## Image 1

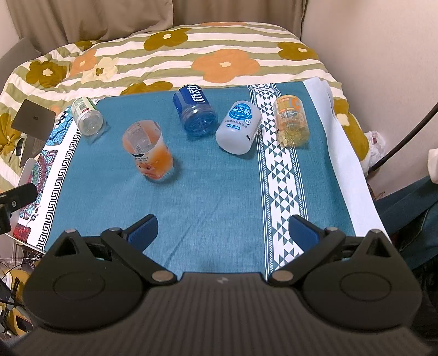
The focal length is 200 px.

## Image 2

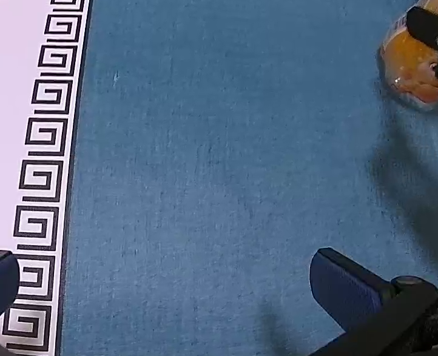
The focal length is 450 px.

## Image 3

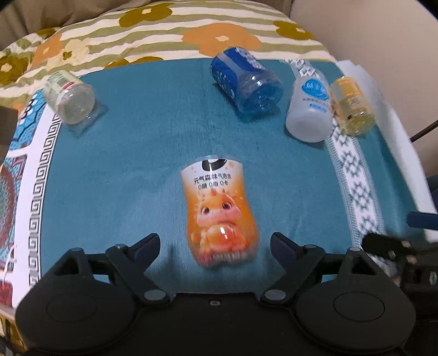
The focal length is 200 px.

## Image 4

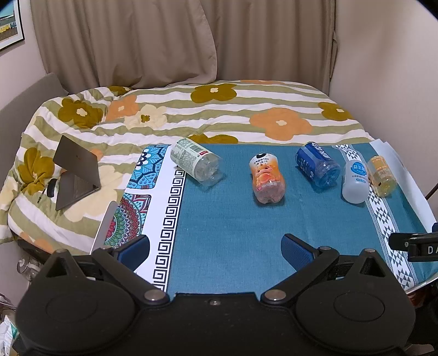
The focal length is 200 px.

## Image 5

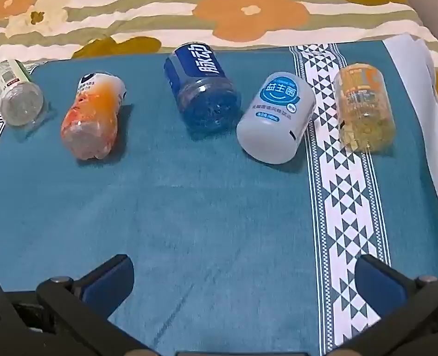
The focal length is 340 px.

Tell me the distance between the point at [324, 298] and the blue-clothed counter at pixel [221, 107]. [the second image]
About 14.6 centimeters
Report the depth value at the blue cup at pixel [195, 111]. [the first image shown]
About 32.7 centimeters
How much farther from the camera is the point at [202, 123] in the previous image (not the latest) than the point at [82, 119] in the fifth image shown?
60.0 centimeters
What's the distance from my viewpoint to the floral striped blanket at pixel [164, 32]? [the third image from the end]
About 61.0 centimeters
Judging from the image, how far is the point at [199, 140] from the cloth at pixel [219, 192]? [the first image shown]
About 10.9 centimeters
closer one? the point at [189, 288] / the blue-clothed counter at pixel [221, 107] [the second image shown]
The point at [189, 288]
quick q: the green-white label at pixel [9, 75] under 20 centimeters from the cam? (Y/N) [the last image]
N
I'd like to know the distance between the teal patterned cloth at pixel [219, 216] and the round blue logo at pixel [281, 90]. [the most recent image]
About 13.2 centimeters
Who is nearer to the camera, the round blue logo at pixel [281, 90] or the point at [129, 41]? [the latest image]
The round blue logo at pixel [281, 90]
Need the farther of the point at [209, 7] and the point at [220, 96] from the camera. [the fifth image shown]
The point at [209, 7]
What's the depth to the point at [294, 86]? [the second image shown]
About 27.4 centimeters
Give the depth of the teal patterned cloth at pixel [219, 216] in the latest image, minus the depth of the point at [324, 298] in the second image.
18.2 centimeters
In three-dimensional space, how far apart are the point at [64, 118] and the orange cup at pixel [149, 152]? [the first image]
About 39.7 centimeters
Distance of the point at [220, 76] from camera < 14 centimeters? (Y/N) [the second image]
N
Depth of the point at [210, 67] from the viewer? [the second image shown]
About 26.6 centimeters
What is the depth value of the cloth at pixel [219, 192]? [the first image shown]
About 31.5 centimeters
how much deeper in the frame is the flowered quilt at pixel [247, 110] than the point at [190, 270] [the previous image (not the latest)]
About 66.2 centimeters
